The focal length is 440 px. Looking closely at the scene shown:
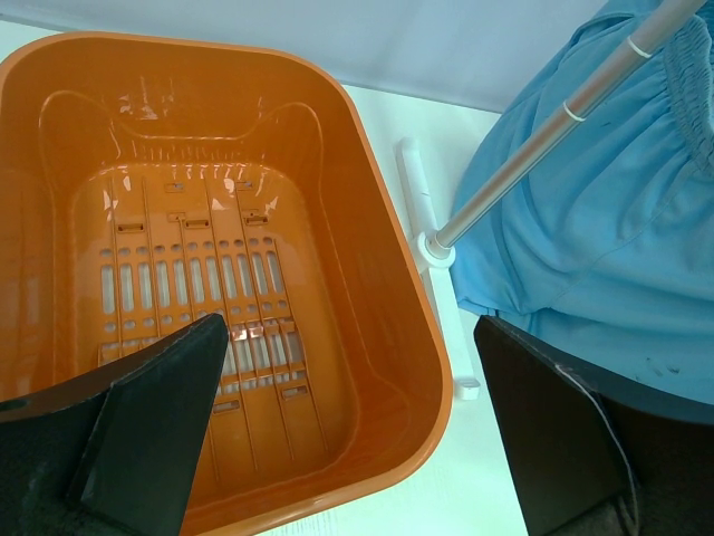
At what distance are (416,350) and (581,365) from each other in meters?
0.237

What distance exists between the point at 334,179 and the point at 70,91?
0.239m

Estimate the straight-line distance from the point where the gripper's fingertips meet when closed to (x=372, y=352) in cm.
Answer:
25.9

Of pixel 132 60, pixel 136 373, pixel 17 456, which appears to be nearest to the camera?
pixel 17 456

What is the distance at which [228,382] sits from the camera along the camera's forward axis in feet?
1.312

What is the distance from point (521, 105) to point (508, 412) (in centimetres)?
53.0

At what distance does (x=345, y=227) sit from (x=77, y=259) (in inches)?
9.93

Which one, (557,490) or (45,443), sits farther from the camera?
(557,490)

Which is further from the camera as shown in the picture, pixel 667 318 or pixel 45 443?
pixel 667 318

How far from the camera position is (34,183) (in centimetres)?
34.3

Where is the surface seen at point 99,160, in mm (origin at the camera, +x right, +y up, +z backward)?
(-260, 112, -433)

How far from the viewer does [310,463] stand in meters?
0.394

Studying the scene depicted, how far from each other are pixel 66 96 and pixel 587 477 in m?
0.443

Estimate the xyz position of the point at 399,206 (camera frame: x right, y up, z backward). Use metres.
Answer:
(0.056, 0.089, -0.589)

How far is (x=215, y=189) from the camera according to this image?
19.07 inches

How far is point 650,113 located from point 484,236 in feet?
0.705

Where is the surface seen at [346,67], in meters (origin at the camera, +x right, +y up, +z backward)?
(-0.019, 0.323, -0.683)

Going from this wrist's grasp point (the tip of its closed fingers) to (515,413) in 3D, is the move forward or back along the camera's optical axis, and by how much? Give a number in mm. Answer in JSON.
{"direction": "back", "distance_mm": 32}

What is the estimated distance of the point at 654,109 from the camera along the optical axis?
1.272 feet

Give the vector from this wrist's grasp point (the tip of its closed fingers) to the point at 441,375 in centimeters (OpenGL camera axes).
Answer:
(5.9, -5.3, -15.3)

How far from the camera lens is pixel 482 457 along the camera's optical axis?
46.2 centimetres

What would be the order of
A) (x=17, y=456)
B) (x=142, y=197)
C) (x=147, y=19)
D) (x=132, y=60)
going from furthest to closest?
1. (x=147, y=19)
2. (x=142, y=197)
3. (x=132, y=60)
4. (x=17, y=456)

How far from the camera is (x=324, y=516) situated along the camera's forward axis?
1.269ft

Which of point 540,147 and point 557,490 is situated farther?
point 540,147

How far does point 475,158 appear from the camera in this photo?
0.615m

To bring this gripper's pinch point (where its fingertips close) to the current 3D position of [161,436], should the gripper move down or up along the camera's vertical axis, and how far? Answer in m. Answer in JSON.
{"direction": "down", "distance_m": 0.019}

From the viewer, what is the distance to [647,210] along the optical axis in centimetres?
39.2
